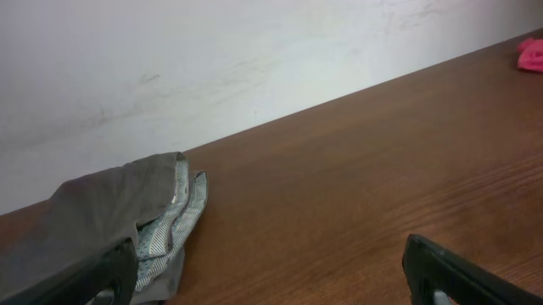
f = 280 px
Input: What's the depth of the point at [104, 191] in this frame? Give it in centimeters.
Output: about 41 centimeters
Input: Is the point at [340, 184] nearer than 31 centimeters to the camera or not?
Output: no
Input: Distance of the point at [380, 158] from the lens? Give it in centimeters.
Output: about 42 centimeters
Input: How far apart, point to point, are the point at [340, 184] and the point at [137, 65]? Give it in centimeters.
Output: about 43 centimeters
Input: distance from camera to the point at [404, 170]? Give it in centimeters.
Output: about 39 centimeters
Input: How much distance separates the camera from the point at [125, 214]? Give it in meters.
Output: about 0.38 meters
